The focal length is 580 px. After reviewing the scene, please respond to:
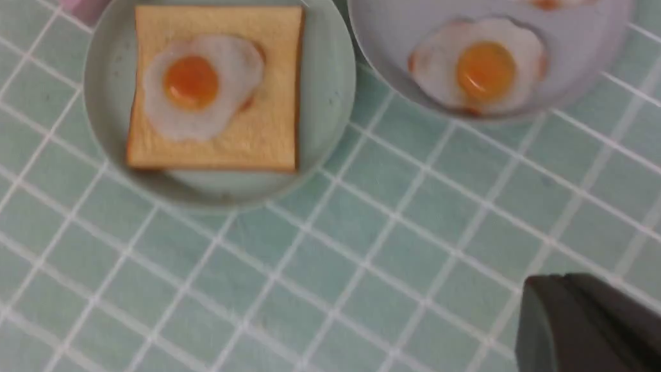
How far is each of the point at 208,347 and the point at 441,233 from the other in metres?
0.177

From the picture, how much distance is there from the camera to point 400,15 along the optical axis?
0.410 m

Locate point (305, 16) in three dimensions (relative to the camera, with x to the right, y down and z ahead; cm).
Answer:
(-1.8, -11.9, 40.8)

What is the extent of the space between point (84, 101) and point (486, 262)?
0.969 feet

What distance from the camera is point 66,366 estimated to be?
1.321ft

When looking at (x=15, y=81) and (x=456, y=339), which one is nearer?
(x=456, y=339)

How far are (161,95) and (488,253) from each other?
24.6 centimetres

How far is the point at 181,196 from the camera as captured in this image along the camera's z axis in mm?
401

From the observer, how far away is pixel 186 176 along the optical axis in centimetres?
40.7

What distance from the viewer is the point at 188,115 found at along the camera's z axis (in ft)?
1.279

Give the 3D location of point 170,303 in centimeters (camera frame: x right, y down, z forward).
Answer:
(-11.0, 8.1, 40.3)

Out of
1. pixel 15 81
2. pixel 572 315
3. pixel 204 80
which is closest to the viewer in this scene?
pixel 572 315

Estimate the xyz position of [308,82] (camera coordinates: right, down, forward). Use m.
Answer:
(-0.015, -0.073, 0.407)

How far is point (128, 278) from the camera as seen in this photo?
16.01 inches

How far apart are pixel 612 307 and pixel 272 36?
33.2cm

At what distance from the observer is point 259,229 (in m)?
0.405

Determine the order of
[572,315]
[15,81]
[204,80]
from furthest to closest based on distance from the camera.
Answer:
[15,81] → [204,80] → [572,315]

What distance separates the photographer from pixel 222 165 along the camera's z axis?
390 mm

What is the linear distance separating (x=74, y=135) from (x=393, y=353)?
27.2cm

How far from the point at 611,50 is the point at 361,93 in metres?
0.168

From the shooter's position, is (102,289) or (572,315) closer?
(572,315)

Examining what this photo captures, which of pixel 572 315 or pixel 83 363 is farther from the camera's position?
pixel 83 363

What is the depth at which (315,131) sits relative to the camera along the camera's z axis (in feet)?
1.321
